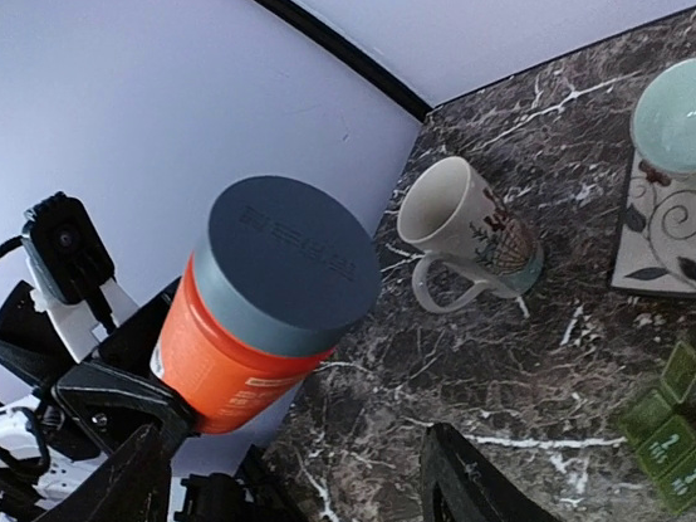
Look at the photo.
1. Drag the mug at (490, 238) horizontally toward the nearest side edge of the frame. Which of its sides is at the front, left or right?
1: left 2: right
2
2. If I exchange the positions of the mug and the orange bottle at (282, 276), which way does the orange bottle at (282, 276) travel in this photo, left or right?
1: left 2: right
2
3. If the orange bottle at (282, 276) gets picked up only if it is not closer to the camera than the mug, does the orange bottle at (282, 276) get picked up?
1: yes 2: no
2
